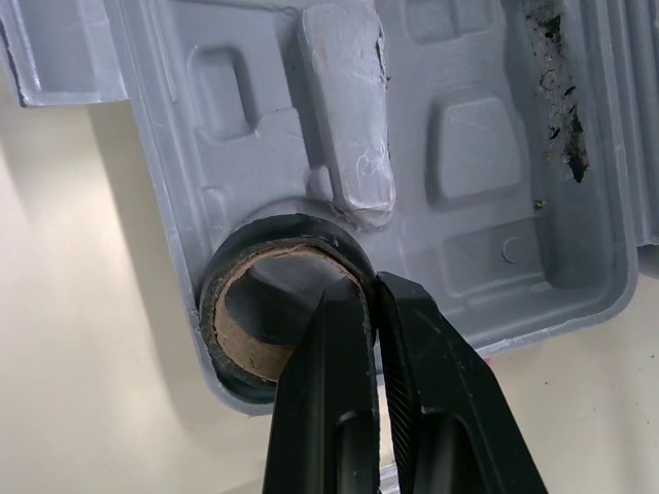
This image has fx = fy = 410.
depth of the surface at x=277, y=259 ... 9.6 centimeters
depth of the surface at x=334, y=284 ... 9.2 centimeters
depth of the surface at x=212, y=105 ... 9.6 centimeters
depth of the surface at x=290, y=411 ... 6.1 centimeters
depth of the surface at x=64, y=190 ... 9.6 centimeters
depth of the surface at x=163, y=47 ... 8.7 centimeters
